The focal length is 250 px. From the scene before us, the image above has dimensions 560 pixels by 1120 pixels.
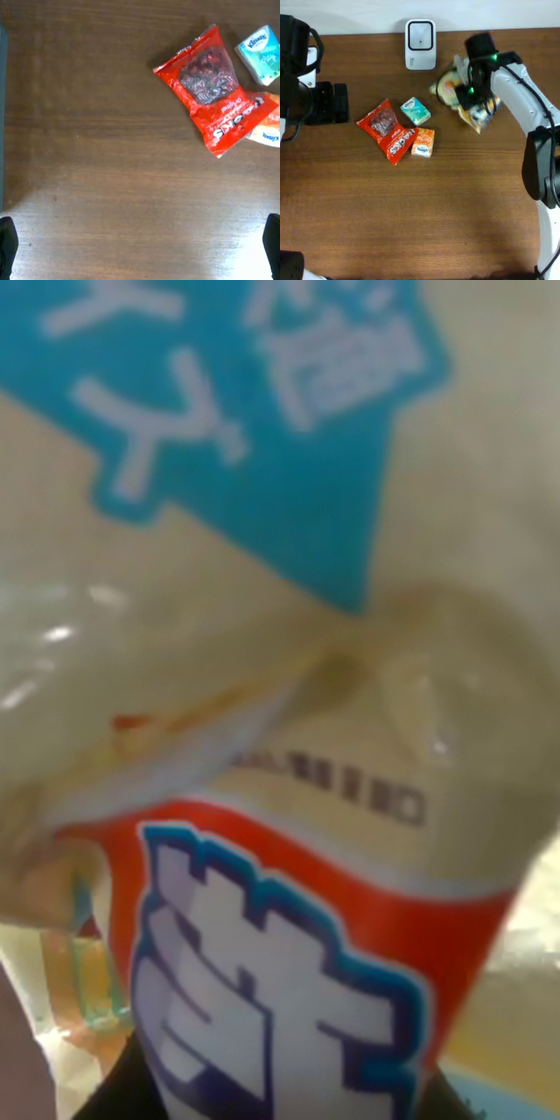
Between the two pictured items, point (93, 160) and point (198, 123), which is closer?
point (198, 123)

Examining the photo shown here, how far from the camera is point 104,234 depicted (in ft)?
1.37

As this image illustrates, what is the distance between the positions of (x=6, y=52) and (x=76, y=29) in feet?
0.37

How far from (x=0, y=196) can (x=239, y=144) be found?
394 mm

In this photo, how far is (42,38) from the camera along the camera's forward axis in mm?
396

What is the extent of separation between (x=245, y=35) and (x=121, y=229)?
370 mm

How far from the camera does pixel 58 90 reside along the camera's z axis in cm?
40.2

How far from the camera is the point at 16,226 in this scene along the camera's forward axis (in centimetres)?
41.8

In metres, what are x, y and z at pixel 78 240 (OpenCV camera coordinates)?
(-0.101, 0.167, 0.419)

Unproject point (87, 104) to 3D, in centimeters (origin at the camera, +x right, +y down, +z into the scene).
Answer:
(-8.3, -5.6, 40.3)

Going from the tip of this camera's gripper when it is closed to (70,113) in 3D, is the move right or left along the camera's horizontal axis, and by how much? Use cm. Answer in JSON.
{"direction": "left", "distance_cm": 11.1}

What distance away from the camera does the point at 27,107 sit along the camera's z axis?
40.4cm

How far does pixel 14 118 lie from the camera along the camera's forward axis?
405 millimetres

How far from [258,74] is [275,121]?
2.96 inches

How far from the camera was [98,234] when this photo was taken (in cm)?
41.8

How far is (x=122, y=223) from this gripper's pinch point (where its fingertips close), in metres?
0.34

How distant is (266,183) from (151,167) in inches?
7.52

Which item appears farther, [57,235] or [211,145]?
[57,235]

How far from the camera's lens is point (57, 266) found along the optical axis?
0.42m

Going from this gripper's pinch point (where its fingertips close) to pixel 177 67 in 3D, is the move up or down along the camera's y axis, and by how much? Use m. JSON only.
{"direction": "up", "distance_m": 0.142}

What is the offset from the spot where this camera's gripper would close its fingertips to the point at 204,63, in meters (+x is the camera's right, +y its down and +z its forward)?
(0.094, -0.145, 0.268)

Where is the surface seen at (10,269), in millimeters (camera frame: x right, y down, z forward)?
(-48, 48, 93)

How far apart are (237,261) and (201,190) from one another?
13.9 centimetres

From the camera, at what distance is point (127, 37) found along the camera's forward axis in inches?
15.56

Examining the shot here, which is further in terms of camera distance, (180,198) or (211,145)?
(180,198)
